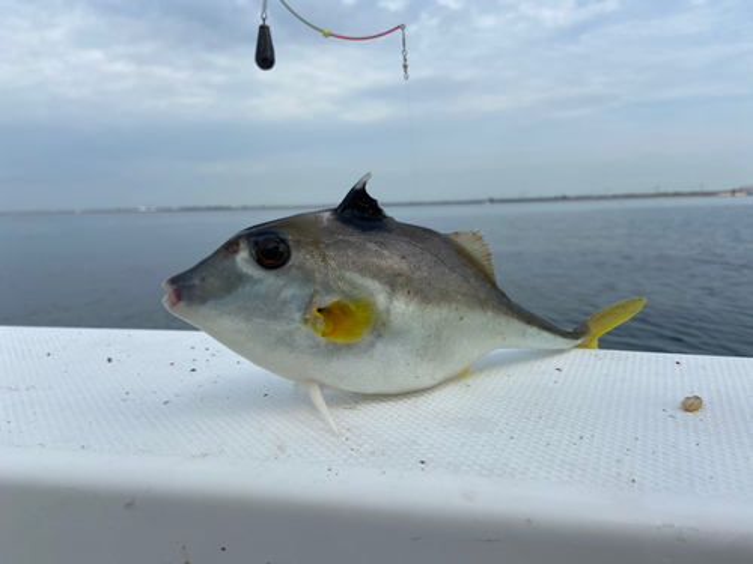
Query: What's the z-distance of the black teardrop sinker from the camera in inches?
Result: 18.5 inches.
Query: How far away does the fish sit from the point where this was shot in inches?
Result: 7.5 inches.
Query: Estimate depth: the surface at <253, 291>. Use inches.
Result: 7.3 inches.
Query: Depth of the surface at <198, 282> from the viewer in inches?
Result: 7.3 inches.
